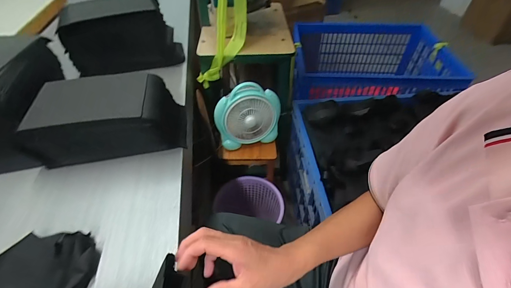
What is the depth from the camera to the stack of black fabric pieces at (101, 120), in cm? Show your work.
Opposite edges: (15, 133), (183, 106)
True size across the line of sight ≈ 37.6 cm
Size in the image = √((183 − 15)² + (133 − 106)²) = 170 px
Focal length ≈ 260 px
Distance = focal length × true size / size in the image = 260 × 37.6 / 170 = 57.5 cm
